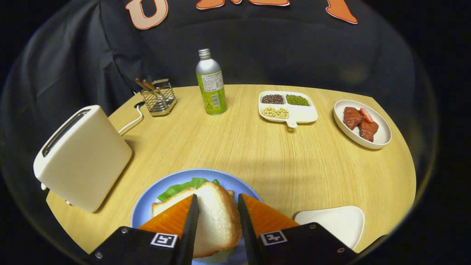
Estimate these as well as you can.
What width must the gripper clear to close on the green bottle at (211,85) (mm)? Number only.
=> 62
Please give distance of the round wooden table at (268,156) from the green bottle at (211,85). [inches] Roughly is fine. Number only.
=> 9
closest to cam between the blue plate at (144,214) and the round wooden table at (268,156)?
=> blue plate
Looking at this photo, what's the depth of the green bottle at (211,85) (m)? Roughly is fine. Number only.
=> 0.34
